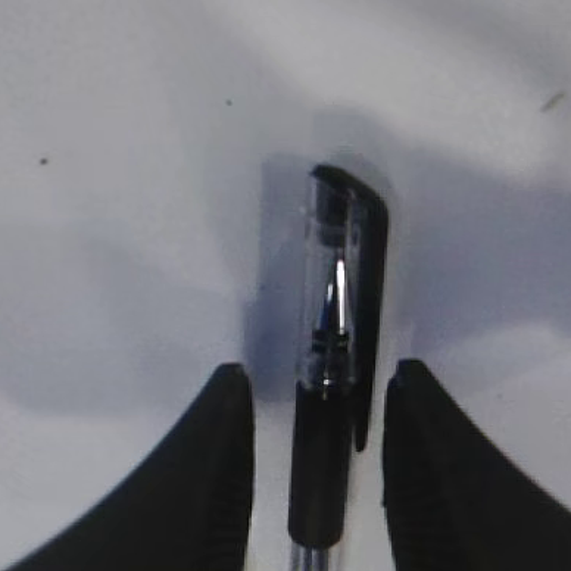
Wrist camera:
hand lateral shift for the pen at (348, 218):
0.6 centimetres right
